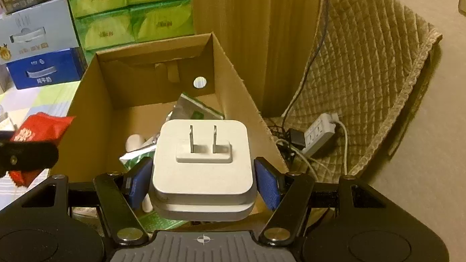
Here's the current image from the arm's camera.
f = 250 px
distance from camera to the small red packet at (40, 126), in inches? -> The camera is 6.0 in from the small red packet at (40, 126).
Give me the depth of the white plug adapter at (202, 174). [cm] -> It's about 11.9 cm away.
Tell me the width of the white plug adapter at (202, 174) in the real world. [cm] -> 5.0 cm
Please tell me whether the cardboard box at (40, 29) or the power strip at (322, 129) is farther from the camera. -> The power strip is deeper.
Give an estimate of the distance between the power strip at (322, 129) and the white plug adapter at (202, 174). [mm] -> About 644 mm.
